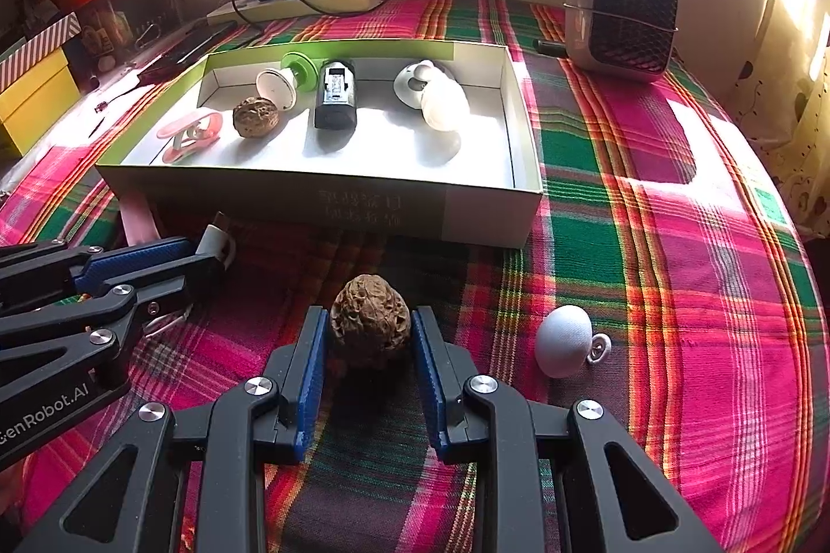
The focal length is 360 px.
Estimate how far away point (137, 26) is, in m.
0.445
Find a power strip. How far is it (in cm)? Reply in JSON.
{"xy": [296, 7], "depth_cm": 40.4}
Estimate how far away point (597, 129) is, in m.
0.201
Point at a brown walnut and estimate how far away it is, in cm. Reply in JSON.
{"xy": [369, 333], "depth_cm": 10.3}
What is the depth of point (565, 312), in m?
0.107
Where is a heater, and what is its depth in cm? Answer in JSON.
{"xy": [623, 13], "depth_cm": 19.7}
